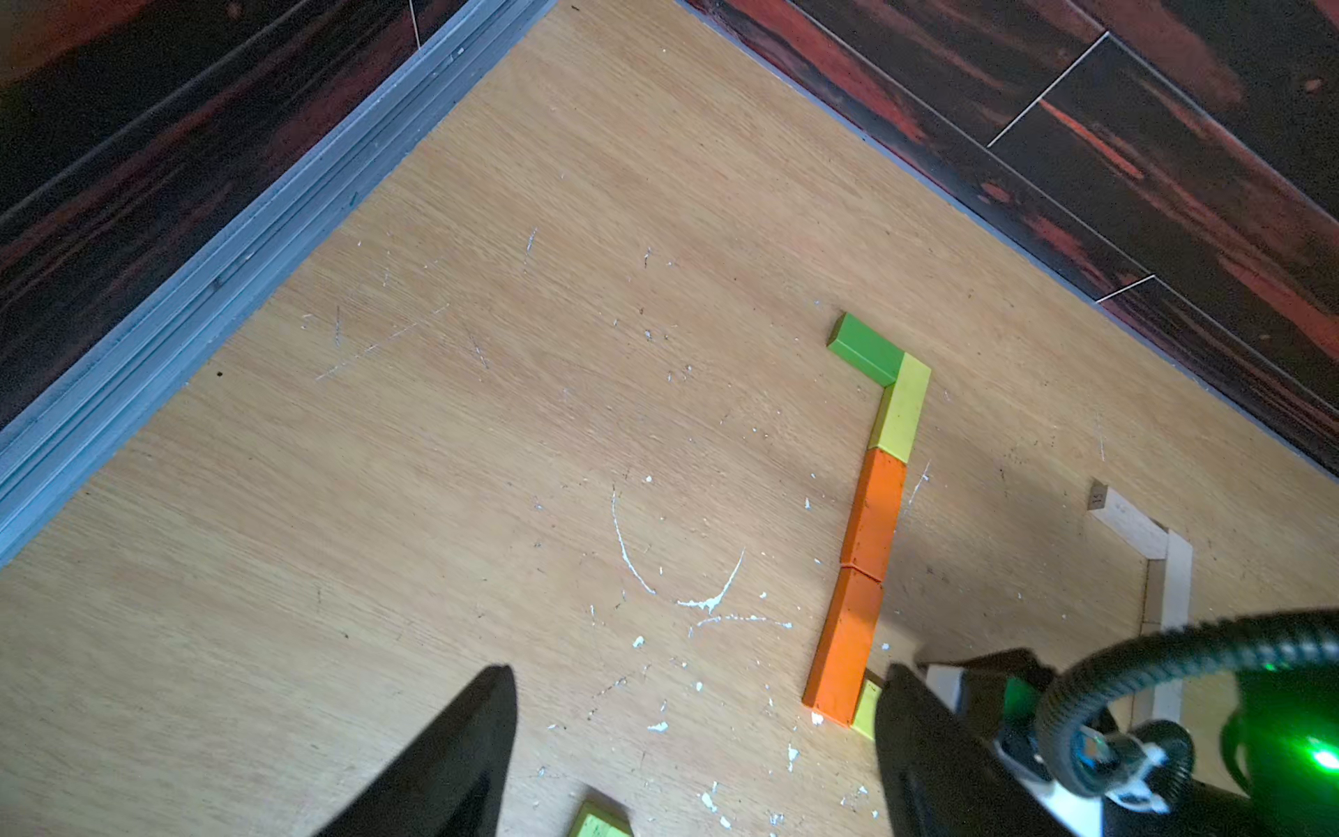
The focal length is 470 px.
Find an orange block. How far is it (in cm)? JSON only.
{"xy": [858, 600], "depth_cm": 32.3}
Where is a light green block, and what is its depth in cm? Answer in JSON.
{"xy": [858, 344], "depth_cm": 38.3}
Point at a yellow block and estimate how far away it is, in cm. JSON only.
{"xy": [904, 396], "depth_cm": 38.6}
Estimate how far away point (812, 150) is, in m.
0.46
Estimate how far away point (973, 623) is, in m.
0.36
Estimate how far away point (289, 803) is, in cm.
22.0
